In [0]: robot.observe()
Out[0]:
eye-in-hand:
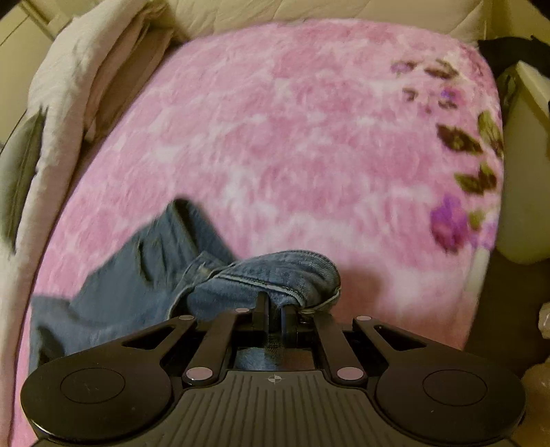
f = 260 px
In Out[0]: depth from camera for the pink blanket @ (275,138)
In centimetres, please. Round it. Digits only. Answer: 33
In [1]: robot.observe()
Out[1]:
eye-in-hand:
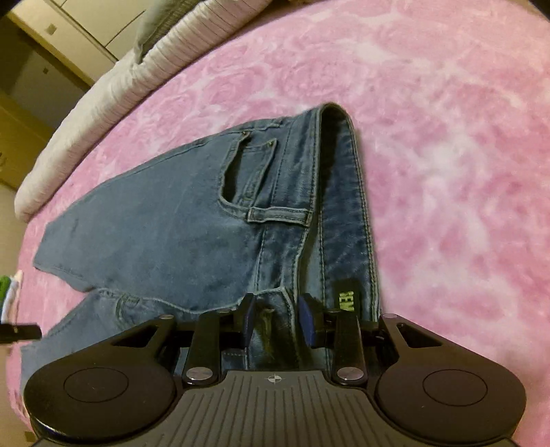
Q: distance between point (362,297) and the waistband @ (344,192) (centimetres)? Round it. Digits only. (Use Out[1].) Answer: 8
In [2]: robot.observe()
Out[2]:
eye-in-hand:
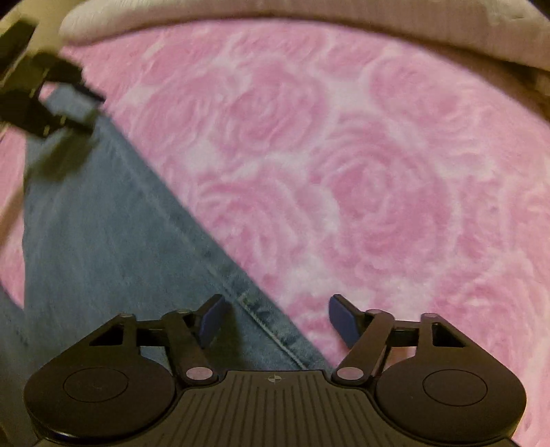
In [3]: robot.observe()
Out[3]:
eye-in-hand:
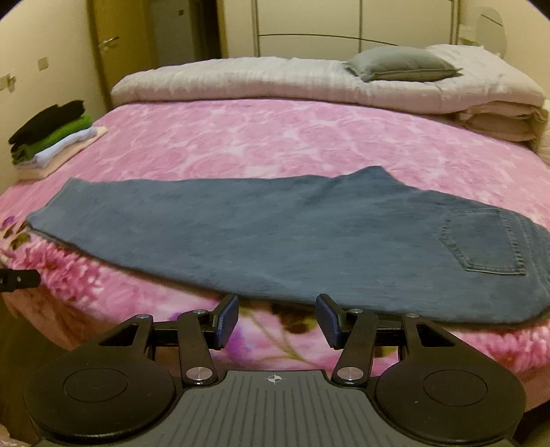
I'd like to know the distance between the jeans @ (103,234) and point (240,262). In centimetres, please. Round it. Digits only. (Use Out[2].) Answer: 14
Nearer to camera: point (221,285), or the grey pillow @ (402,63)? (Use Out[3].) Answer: point (221,285)
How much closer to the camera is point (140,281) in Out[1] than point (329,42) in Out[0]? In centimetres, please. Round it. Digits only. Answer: 14
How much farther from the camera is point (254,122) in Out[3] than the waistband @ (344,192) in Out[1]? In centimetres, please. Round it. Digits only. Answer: 46
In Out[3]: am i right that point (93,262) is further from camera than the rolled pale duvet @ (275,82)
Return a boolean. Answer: False
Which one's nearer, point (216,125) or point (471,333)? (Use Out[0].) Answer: point (471,333)
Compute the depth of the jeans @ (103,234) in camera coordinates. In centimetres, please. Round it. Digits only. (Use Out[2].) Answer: 20
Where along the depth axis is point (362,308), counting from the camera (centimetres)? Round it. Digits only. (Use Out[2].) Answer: 15
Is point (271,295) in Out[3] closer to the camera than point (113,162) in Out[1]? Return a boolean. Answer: True
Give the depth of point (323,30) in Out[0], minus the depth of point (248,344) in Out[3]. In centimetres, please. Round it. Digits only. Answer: 15
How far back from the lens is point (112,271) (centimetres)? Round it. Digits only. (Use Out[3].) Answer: 27
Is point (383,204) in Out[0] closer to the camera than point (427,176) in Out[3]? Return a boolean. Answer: True
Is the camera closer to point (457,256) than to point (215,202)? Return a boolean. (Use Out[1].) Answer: True
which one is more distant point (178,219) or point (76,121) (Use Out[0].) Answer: point (76,121)
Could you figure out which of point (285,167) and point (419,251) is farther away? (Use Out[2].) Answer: point (285,167)
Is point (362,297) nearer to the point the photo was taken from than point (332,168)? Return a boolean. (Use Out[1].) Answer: True
